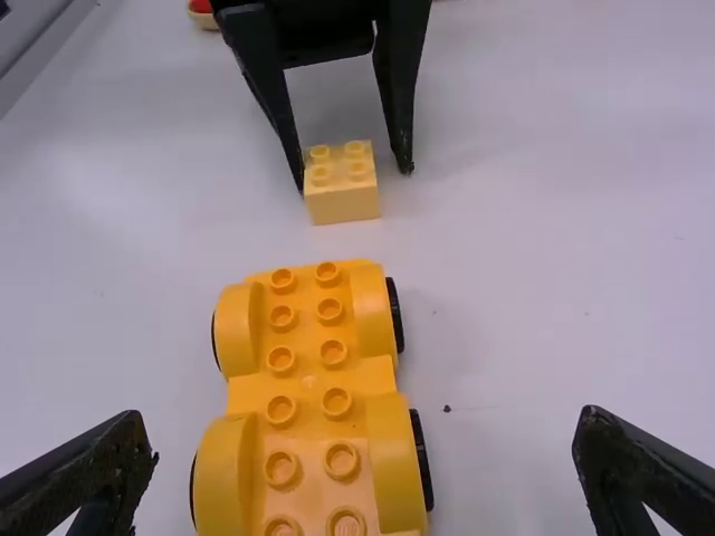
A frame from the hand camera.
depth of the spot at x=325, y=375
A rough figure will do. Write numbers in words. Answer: Five inches.
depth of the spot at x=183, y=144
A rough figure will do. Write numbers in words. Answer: Ten inches.
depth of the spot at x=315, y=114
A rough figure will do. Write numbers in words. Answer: Ten inches.
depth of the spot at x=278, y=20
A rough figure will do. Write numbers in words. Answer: Eight inches.
